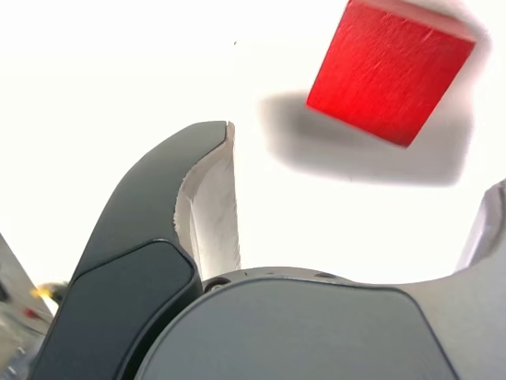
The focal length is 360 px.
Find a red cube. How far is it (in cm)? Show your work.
Position in the image: (391, 66)
Endpoints: (331, 41), (446, 90)
Size in pixels = sqrt((446 - 331)**2 + (90 - 41)**2) = 125 px
True size ~ 4.2 cm
Distance = focal length * true size / size in pixels = 360 * 4.2 / 125 = 12.1 cm
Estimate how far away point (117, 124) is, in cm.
23.9
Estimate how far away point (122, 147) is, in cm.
24.7
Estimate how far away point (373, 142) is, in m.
0.177
